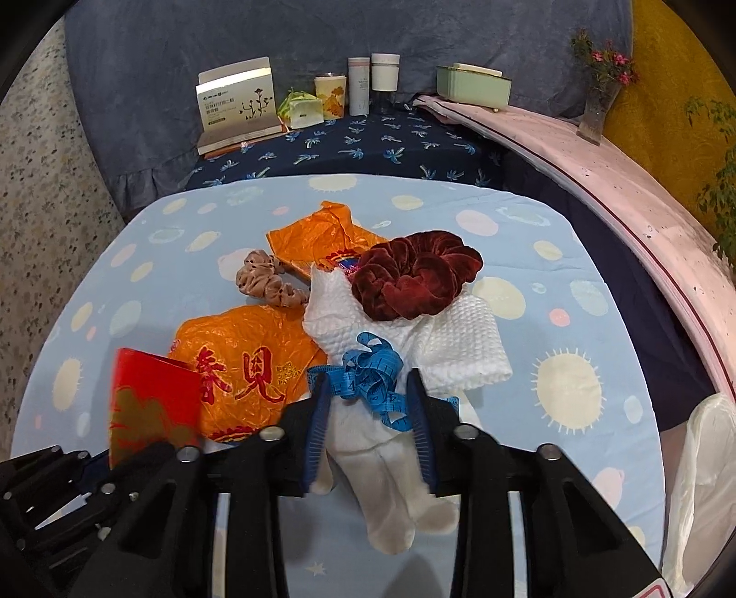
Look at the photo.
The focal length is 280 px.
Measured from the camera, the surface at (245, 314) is 17.0 centimetres away.
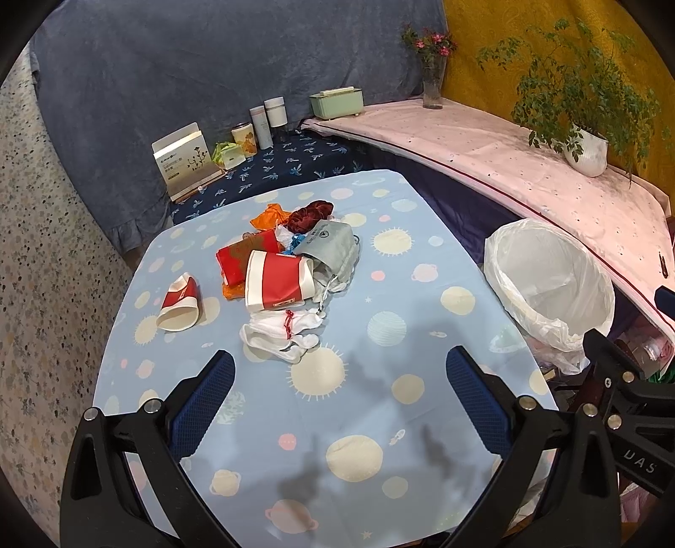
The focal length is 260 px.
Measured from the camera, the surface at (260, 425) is 23.8 centimetres away.
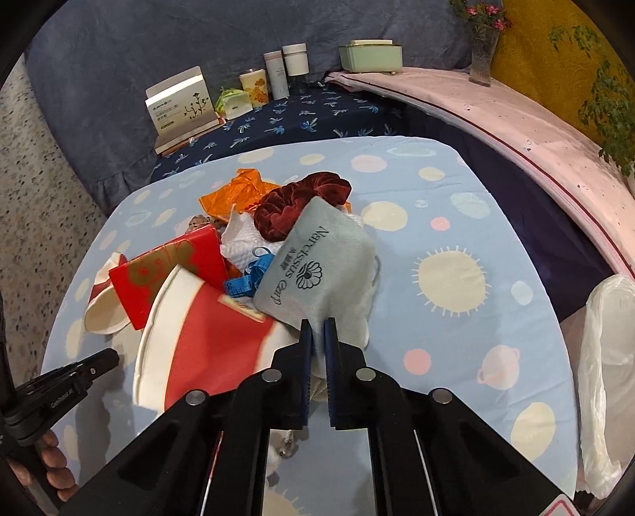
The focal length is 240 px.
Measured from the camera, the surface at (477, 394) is 12.4 centimetres away.
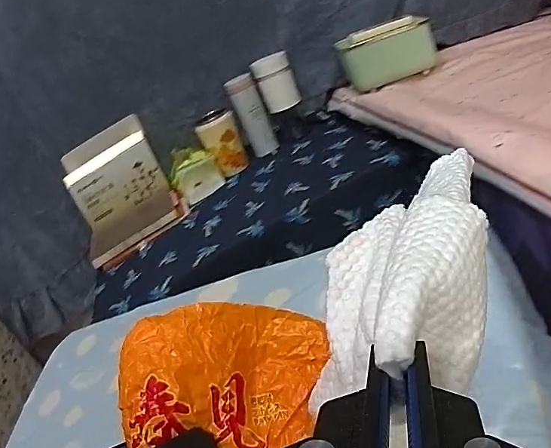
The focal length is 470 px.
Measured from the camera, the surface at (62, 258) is 103.3 centimetres away.
